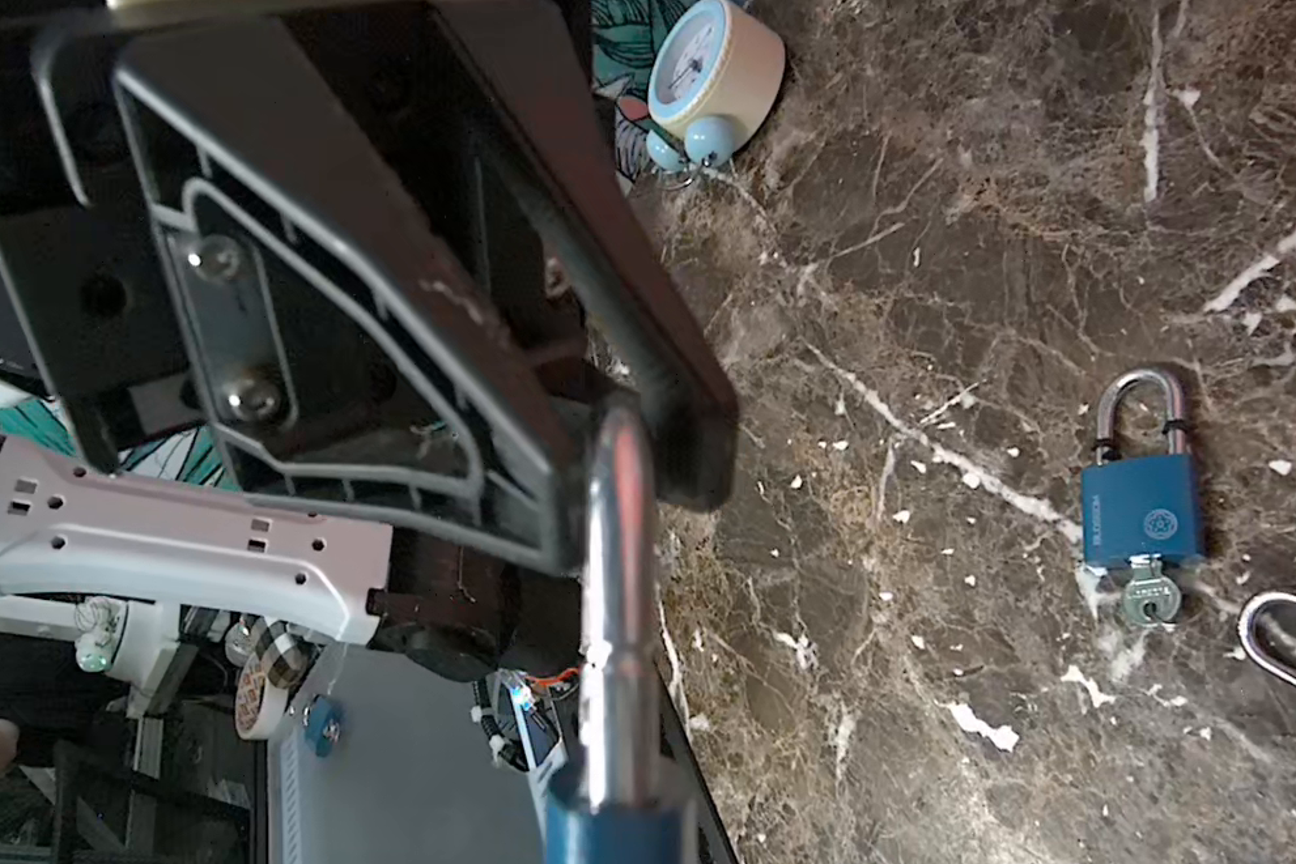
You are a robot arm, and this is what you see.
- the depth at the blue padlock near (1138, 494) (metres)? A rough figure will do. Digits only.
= 0.31
